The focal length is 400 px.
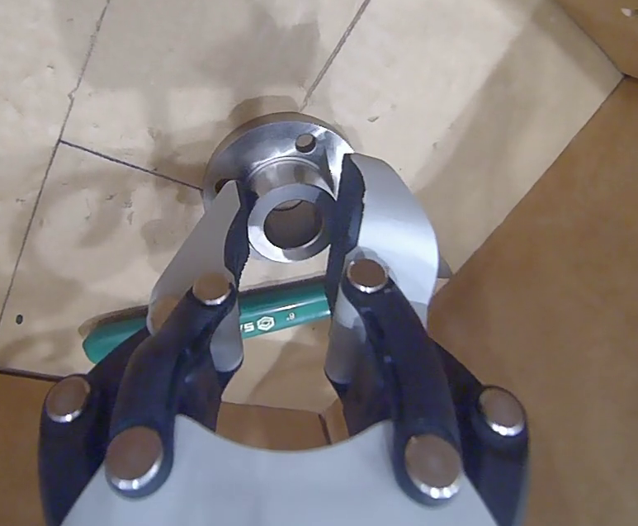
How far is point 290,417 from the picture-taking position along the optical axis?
0.236 metres

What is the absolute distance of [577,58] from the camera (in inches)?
5.39

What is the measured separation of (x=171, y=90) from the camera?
0.109m

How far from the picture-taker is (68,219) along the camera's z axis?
0.126 metres

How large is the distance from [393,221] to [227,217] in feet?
0.146

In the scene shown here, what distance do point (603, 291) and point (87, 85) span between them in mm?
181

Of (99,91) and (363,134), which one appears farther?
(363,134)

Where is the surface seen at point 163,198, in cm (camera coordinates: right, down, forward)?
(-5.5, -2.1, 13.2)

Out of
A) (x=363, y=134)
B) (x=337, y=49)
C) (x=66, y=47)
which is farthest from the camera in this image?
(x=363, y=134)

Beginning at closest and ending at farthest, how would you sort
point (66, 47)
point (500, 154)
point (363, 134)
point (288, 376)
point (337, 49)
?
point (66, 47), point (337, 49), point (363, 134), point (500, 154), point (288, 376)

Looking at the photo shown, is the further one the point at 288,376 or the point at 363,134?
the point at 288,376

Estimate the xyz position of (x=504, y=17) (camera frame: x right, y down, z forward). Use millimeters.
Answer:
(61, -79, 118)

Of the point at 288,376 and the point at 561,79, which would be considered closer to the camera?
the point at 561,79

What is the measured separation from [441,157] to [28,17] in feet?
0.458

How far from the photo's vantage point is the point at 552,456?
0.497 feet

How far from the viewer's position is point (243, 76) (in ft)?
0.367

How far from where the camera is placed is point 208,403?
0.085m

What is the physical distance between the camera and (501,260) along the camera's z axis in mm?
184

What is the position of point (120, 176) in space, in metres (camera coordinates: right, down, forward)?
(-0.065, -0.027, 0.121)

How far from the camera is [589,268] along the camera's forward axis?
0.149 meters

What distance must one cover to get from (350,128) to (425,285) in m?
0.063

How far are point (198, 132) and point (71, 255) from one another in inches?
2.54
